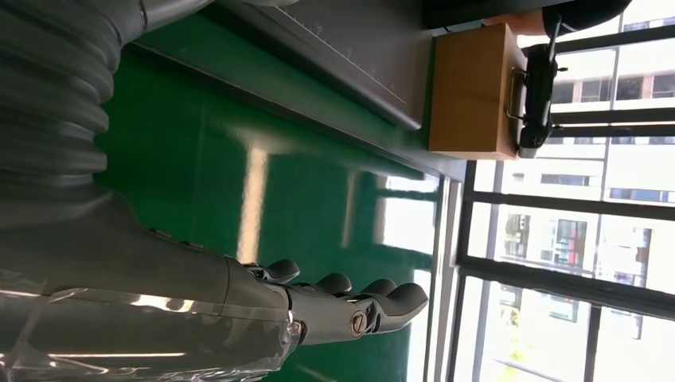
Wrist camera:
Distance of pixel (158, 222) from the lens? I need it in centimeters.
29.2 cm
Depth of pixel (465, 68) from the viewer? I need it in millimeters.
599 mm
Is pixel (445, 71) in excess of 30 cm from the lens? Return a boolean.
true
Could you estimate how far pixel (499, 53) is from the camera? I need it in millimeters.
568 mm
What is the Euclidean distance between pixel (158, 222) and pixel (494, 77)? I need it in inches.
21.8 in
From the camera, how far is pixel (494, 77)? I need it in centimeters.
57.5 cm
